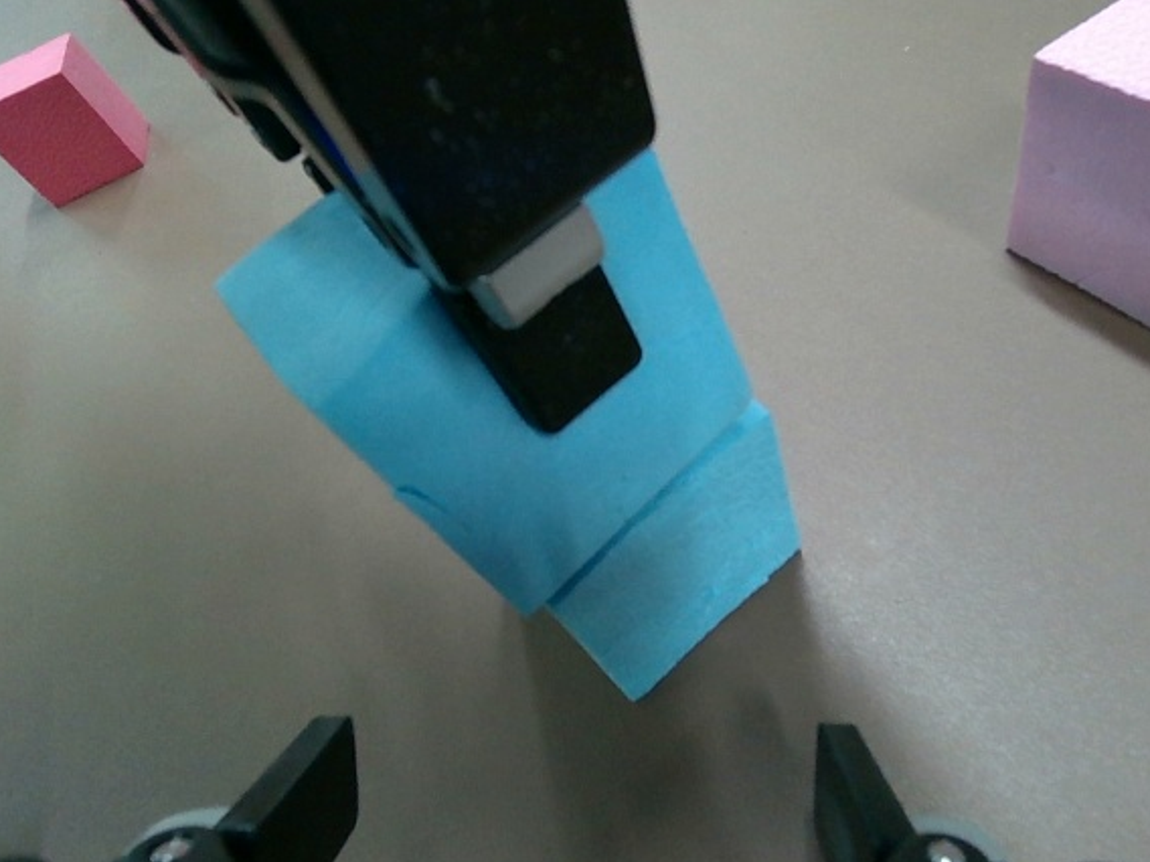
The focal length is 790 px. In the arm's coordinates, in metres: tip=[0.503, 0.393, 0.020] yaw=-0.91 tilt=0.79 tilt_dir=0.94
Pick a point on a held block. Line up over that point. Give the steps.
Held block: at (450, 401)
Going straight down, the gripper lands at: (633, 774)
Error right in the picture: about 0.006 m (measured in the arm's xy plane; from this camera angle, the point appears left of the landing spot)
Error up in the picture: about 0.024 m
Picture right, in the arm's axes = (cos(yaw), sin(yaw)) = (cos(-0.91), sin(-0.91)) = (0.614, -0.790)
Picture up, in the arm's axes = (-sin(yaw), cos(yaw)) = (0.790, 0.614)
Move = error right * picture right + error up * picture up = 0.006 * (0.614, -0.790) + 0.024 * (0.790, 0.614) = (0.023, 0.010) m
Goal = tip + move = (0.503, 0.393) + (0.023, 0.010) = (0.526, 0.403) m
Distance to move = sqrt(0.023^2 + 0.010^2) = 0.025 m
Lined up before the move (within 0.02 m)? 0.025 >= 0.02, so no
